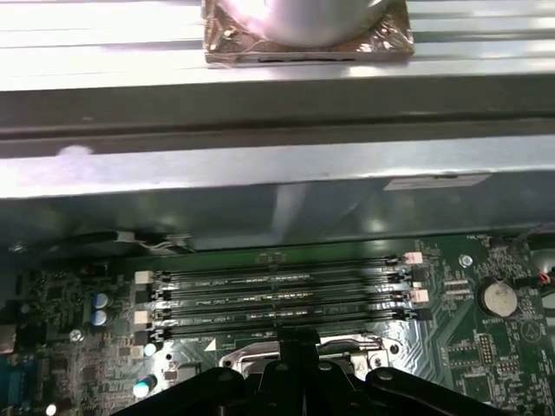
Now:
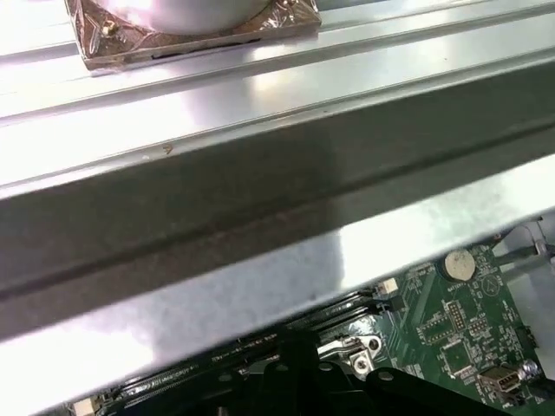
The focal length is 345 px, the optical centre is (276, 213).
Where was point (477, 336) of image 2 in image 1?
[504, 376]
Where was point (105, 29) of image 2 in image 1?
[227, 32]
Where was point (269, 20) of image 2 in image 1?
[365, 44]
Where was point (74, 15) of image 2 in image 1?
[206, 18]
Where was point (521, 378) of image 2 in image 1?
out of view
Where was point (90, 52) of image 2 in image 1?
[211, 48]
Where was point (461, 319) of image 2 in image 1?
[491, 354]
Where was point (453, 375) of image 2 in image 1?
hidden
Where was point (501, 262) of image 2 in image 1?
[549, 313]
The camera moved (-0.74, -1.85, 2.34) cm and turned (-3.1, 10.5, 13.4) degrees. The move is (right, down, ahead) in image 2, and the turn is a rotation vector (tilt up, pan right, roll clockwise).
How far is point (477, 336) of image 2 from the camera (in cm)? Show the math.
In image 1: (504, 376)
Lens distortion: small
With the camera's turn undone = (504, 376) rotated by (3.1, -10.5, -13.4) degrees = (444, 296)
Parallax in y = 296 − 336 = -40 px
Pixels from centre = 296 − 213 = 83 px
Depth = (focal length × move down − pixels from centre × move ahead) / parallax = (345 × (-1.85) − 83 × 2.34) / (-40) = (-638.25 − 194.22) / (-40) = -832.47 / (-40) = 20.8 cm
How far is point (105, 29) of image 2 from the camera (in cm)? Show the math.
In image 1: (227, 32)
Lens distortion: small
With the camera's turn undone = (227, 32) rotated by (3.1, -10.5, -13.4) degrees = (110, 22)
Parallax in y = 22 − 29 = -7 px, too small to triangulate
Depth ≈ 20.7 cm
